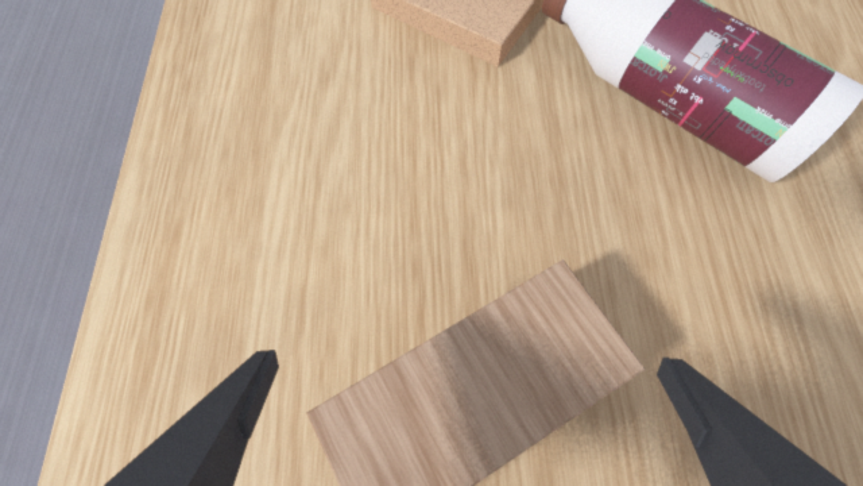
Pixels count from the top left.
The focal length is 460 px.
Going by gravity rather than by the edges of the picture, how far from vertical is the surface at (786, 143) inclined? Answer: 24°
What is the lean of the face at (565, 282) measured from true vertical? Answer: 90°
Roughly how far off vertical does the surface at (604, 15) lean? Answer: 37°
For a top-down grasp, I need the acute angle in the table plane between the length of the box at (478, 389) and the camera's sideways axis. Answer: 31°
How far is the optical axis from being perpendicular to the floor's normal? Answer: 68°
